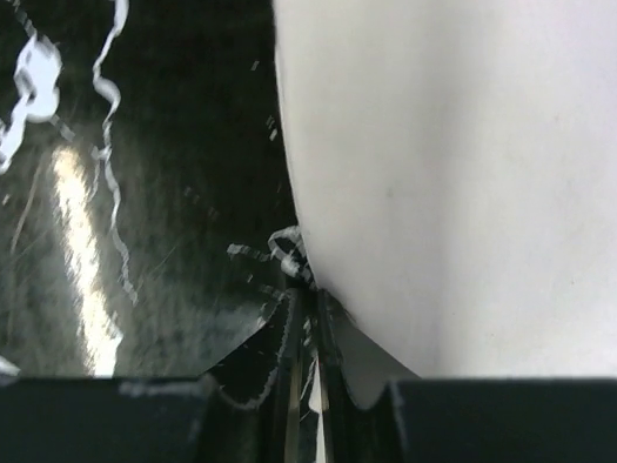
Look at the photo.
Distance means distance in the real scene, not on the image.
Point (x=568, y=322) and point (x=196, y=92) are 13.9 cm apart.
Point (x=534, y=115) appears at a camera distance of 13.1 cm.
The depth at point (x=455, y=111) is 13.1 cm.
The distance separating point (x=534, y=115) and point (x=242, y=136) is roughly 8.4 cm.
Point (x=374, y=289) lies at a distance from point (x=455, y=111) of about 6.0 cm.
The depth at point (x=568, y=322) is 15.2 cm.
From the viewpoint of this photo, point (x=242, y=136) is 13.3 cm away.
